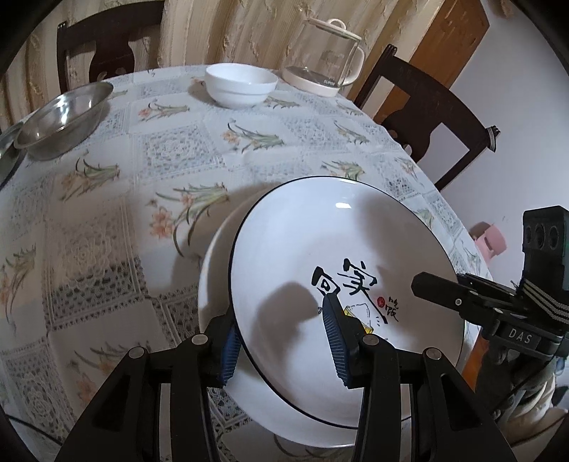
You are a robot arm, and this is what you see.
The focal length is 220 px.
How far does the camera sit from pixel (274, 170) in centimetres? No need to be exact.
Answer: From where the picture was taken, pixel (274, 170) is about 22 centimetres away.
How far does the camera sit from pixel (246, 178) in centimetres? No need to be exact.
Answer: From where the picture was taken, pixel (246, 178) is about 21 centimetres away.
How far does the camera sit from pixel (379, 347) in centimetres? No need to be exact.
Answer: From where the picture was taken, pixel (379, 347) is about 7 centimetres away.
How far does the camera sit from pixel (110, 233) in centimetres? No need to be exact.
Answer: From where the picture was taken, pixel (110, 233) is about 13 centimetres away.
